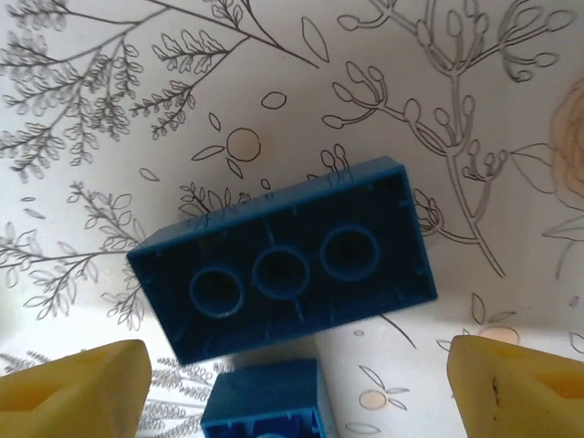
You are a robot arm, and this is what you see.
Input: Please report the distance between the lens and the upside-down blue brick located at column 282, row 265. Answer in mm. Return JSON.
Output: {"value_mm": 88}
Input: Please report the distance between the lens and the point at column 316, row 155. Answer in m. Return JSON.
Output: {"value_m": 0.093}
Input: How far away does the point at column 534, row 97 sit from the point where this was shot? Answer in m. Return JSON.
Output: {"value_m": 0.086}
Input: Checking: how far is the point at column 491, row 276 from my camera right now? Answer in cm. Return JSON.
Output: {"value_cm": 10.0}
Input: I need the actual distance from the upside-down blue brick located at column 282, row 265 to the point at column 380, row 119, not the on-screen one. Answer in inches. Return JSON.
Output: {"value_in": 1.7}
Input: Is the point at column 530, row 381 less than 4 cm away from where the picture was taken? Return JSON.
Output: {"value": false}
